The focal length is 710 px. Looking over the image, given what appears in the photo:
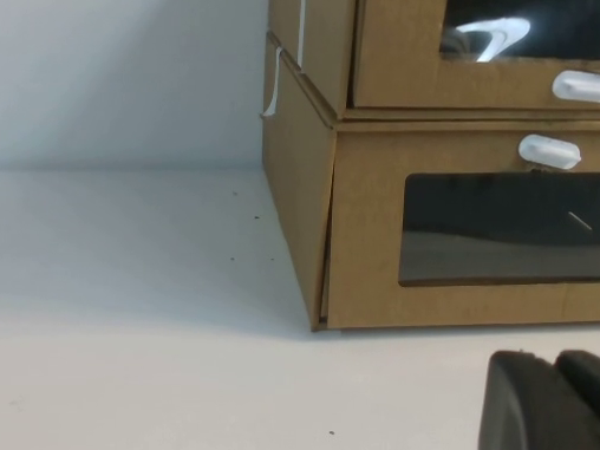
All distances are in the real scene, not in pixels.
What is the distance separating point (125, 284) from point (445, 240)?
0.225 m

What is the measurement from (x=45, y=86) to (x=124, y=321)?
0.319 meters

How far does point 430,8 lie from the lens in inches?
14.80

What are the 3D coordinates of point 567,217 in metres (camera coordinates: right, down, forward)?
(0.168, -0.004, 0.462)

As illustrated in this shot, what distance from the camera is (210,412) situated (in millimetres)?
386

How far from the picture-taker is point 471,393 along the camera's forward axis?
1.374 feet

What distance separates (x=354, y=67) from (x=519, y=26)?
9.4 cm

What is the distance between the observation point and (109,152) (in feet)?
2.360

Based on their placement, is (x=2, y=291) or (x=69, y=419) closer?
(x=69, y=419)

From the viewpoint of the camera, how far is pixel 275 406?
394 mm

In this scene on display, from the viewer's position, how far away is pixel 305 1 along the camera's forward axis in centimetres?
49.2

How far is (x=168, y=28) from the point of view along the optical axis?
679mm

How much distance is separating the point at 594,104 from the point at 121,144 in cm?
46.0

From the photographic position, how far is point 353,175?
413 mm

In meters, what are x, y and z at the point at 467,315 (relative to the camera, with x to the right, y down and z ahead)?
(0.108, 0.059, 0.467)

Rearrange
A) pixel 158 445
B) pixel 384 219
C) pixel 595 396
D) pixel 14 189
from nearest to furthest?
pixel 595 396 < pixel 158 445 < pixel 384 219 < pixel 14 189

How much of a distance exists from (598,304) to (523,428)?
0.421m

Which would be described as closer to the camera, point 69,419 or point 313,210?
point 69,419

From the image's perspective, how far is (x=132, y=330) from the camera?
17.90 inches

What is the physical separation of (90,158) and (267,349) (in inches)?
14.30

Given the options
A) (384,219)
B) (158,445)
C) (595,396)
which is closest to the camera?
(595,396)

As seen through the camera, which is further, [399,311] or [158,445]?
[399,311]

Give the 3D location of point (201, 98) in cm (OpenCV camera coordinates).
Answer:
(-9.8, -12.6, 71.3)
